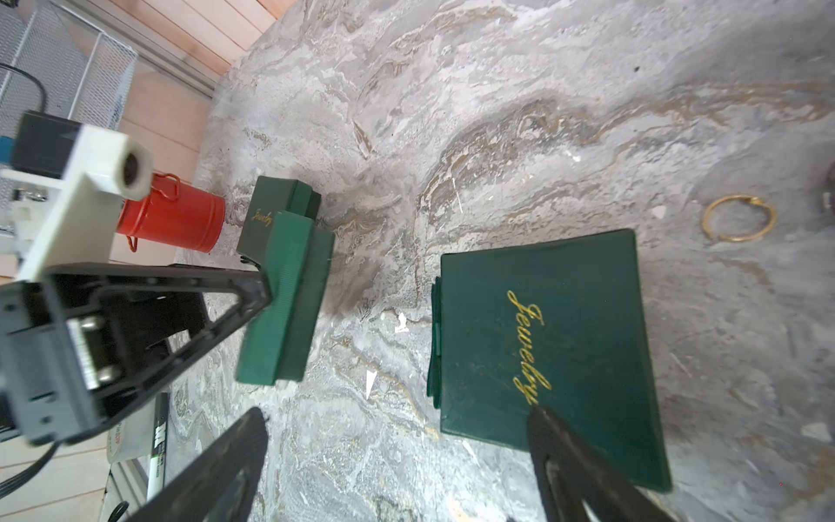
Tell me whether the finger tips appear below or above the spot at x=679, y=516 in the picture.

above

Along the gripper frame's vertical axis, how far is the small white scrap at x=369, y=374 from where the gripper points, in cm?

8.6 down

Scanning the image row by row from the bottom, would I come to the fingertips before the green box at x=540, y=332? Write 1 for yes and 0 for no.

1

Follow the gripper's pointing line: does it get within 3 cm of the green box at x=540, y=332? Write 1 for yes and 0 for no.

0

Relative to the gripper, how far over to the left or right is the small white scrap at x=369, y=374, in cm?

2.5 to the left

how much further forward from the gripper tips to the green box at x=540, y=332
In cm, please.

3.7

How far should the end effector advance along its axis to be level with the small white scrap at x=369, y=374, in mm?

100

